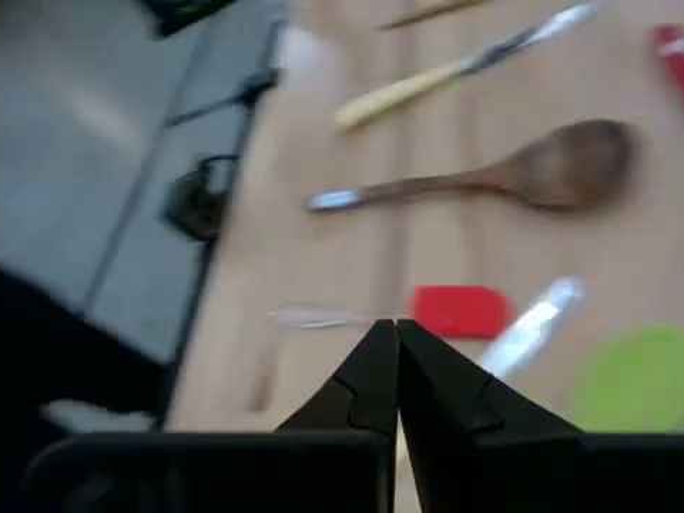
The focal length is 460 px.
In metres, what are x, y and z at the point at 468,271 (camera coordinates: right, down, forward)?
(0.079, 0.009, 0.290)

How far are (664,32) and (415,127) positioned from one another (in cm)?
17.4

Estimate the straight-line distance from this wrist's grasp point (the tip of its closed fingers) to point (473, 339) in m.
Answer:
0.173

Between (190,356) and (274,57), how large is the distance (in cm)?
37.3

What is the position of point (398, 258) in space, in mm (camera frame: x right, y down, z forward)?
(39, 2, 321)

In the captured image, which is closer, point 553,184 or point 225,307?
point 553,184

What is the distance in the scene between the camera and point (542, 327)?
0.823ft

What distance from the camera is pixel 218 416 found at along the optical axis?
0.330m

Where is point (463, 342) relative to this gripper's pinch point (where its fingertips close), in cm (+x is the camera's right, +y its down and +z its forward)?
(5.9, 3.1, 15.9)

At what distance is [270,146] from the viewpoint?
0.467m

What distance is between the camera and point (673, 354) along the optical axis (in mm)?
207

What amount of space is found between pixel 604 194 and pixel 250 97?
0.407m

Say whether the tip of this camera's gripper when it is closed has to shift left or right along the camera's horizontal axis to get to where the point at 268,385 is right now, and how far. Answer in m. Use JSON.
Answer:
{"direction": "left", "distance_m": 0.063}

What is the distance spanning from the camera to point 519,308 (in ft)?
0.860

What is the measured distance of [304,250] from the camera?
0.371 metres

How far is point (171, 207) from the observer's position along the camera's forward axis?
1.314 feet

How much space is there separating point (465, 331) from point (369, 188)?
14.4 centimetres

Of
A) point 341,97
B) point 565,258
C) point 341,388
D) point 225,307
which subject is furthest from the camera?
point 341,97

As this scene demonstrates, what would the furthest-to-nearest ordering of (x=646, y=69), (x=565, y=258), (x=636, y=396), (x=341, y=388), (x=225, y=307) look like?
(x=225, y=307)
(x=646, y=69)
(x=565, y=258)
(x=636, y=396)
(x=341, y=388)

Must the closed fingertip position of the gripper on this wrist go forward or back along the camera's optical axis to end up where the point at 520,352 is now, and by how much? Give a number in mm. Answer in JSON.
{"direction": "forward", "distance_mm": 140}

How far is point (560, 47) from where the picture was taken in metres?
0.343

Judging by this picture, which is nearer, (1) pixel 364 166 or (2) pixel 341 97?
(1) pixel 364 166

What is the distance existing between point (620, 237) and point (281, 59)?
43.3 cm

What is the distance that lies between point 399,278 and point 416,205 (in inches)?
2.32

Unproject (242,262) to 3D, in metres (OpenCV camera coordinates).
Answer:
(-0.085, 0.006, 0.399)

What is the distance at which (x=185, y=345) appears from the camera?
38.3 cm

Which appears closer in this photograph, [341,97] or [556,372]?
[556,372]
